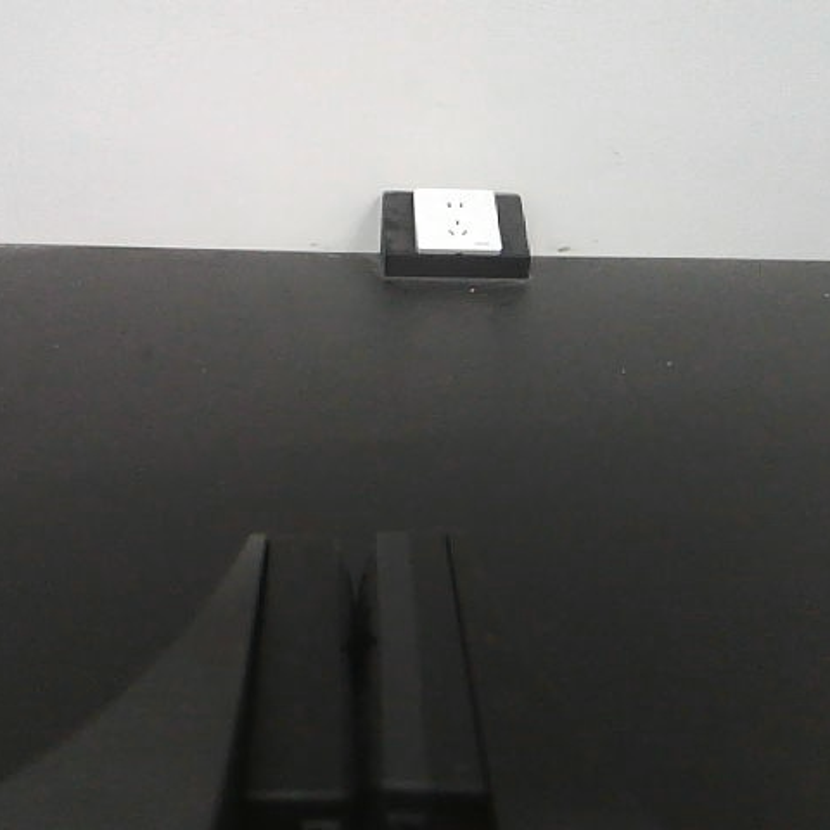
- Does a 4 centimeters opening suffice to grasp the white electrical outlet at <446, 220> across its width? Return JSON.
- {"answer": false}
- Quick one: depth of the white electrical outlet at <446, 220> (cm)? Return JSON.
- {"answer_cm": 85.8}
